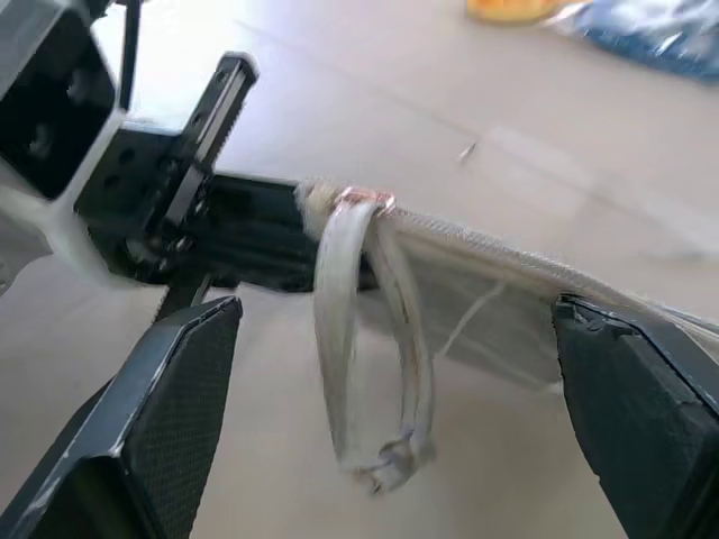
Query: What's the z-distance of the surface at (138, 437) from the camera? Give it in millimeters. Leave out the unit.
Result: 58
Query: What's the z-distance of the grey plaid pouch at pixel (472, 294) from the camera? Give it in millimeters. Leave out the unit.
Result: 112
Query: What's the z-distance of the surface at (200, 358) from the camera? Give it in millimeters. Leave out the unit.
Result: 79
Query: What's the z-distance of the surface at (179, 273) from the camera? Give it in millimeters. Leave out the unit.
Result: 152
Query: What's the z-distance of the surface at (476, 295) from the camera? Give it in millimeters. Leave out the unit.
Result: 112
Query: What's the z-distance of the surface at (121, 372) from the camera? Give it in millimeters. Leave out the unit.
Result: 67
